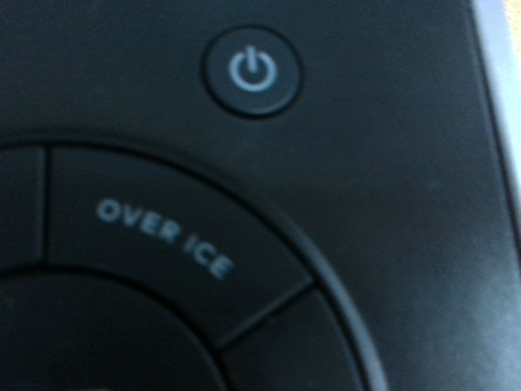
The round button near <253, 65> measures 1.2 cm across.
